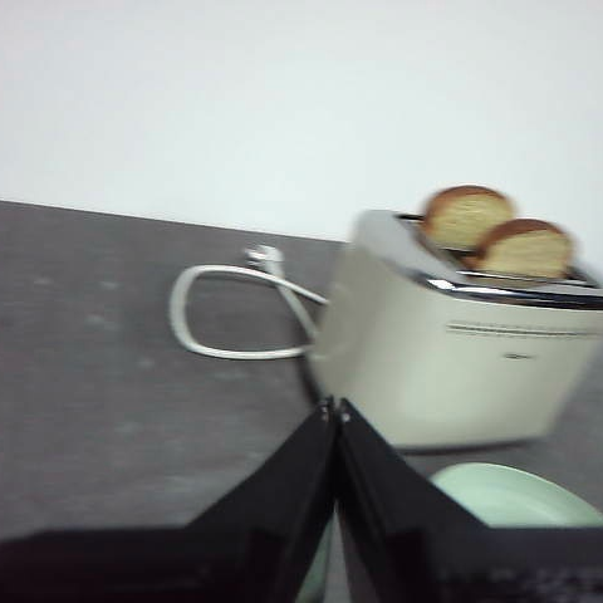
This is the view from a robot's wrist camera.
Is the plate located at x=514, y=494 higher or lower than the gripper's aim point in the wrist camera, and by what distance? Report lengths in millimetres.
Roughly 255 mm down.
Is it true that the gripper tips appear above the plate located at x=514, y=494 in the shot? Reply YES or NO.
YES.
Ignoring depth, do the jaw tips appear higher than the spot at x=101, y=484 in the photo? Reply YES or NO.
YES.
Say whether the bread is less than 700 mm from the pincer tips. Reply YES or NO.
YES.
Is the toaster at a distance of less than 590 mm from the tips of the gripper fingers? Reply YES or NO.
YES.
